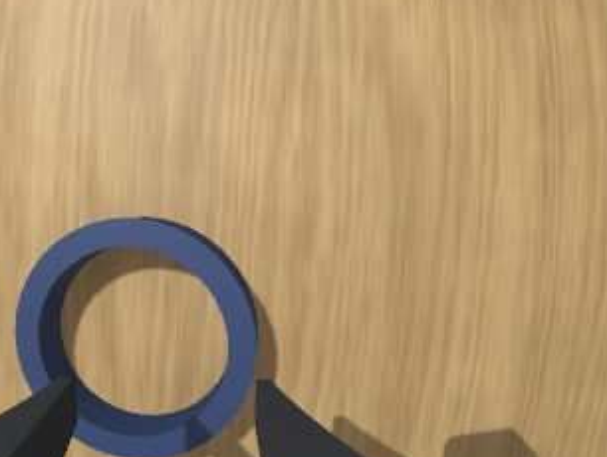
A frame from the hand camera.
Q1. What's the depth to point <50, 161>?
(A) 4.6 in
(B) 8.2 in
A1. (B)

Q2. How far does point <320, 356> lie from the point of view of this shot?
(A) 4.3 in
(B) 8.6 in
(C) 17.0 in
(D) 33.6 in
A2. (B)

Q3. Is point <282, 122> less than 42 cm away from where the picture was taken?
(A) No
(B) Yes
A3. (B)

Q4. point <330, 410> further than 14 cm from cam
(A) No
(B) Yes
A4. (B)

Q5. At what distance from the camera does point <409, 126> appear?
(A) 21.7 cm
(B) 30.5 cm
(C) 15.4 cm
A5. (A)

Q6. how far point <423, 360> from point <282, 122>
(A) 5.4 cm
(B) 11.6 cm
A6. (B)

